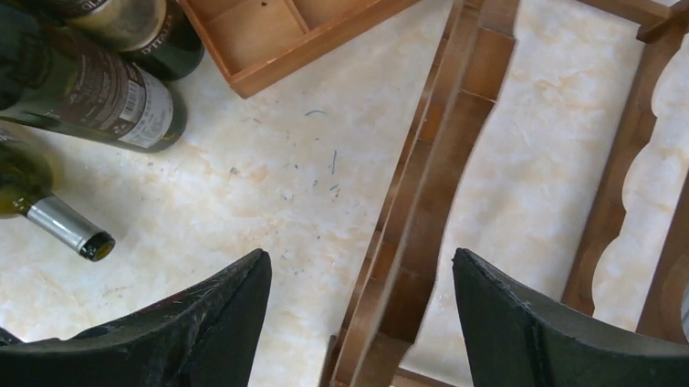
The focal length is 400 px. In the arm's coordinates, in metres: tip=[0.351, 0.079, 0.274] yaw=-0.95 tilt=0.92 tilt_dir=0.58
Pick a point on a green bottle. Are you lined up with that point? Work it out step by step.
Green bottle: pixel (123, 12)
Going straight down, the gripper lands at: (354, 235)
Error right in the picture ≈ -0.165 m
Error up in the picture ≈ 0.161 m
Picture right, in the arm's axes = (cos(yaw), sin(yaw)) = (cos(-0.95), sin(-0.95)) = (0.582, -0.813)
Picture up, in the arm's axes = (-sin(yaw), cos(yaw)) = (0.813, 0.582)
Move = error right · picture right + error up · picture up = -0.165 · (0.582, -0.813) + 0.161 · (0.813, 0.582) = (0.035, 0.228) m
New position = tip + move = (0.351, 0.079) + (0.035, 0.228) = (0.386, 0.307) m
Length of the move = √(0.035² + 0.228²) = 0.231 m
Lined up (within 0.02 m)? 0.231 ≥ 0.02, so no
